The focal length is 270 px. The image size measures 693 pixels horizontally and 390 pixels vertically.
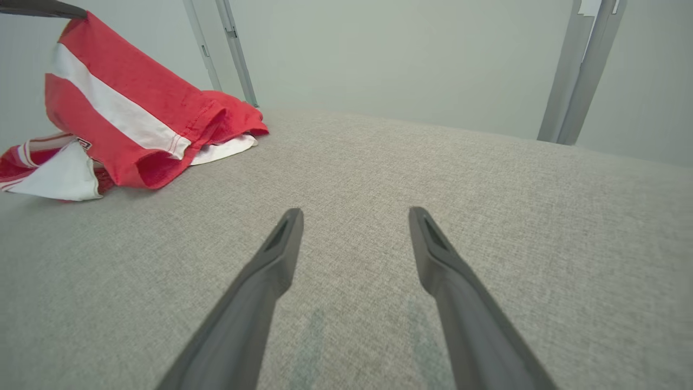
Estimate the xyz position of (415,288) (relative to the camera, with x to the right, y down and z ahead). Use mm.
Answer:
(36, 49, 138)

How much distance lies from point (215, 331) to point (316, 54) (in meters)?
0.846

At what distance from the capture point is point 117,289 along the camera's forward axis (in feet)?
0.566

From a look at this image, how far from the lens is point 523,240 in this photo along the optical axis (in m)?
0.155

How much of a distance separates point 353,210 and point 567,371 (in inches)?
5.47

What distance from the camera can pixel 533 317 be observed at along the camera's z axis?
118mm

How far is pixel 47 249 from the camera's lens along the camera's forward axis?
8.90 inches

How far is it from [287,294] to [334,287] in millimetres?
27

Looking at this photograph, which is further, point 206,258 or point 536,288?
point 206,258

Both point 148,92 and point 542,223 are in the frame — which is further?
point 148,92

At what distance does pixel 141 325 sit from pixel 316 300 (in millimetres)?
103

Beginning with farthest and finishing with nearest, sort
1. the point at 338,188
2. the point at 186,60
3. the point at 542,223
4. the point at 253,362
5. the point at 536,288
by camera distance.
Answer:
the point at 186,60 → the point at 338,188 → the point at 542,223 → the point at 536,288 → the point at 253,362

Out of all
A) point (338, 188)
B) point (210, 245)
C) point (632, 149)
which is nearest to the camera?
point (210, 245)

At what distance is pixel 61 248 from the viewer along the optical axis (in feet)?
0.728

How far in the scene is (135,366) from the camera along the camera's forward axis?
13.0cm

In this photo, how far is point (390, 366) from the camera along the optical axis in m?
0.111

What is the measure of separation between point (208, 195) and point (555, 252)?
26.4 cm

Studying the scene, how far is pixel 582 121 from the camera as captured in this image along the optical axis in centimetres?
48.9

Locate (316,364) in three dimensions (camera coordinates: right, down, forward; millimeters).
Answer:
(-13, 75, 116)

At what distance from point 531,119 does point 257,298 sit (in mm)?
635

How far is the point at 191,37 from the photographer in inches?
33.79

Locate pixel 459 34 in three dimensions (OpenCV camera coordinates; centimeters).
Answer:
(22.9, -32.3, 53.6)

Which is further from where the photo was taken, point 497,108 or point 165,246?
point 497,108
